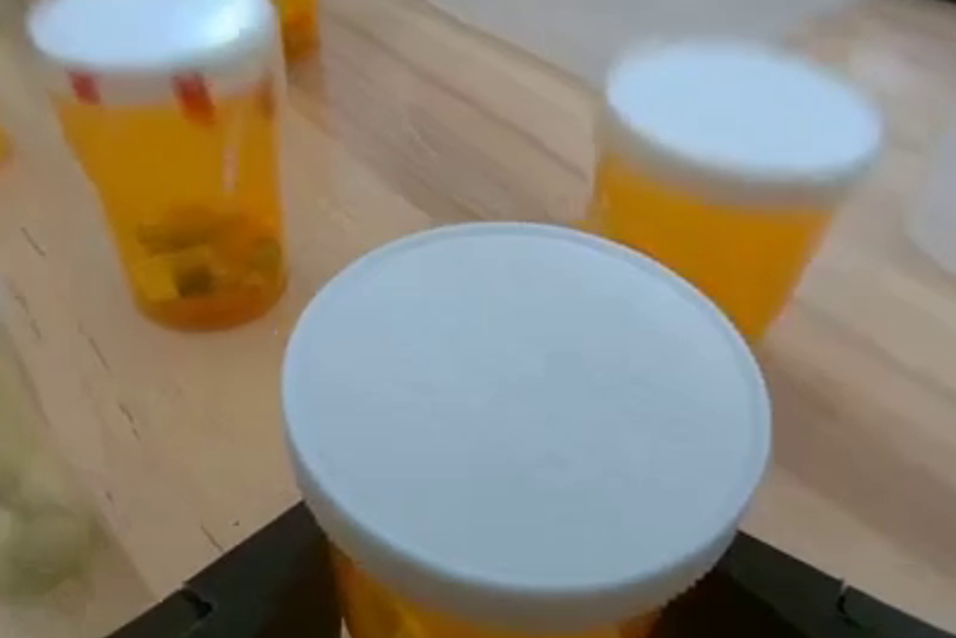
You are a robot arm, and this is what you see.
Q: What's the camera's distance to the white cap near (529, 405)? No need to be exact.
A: 7cm
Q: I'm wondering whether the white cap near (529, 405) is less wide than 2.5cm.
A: no
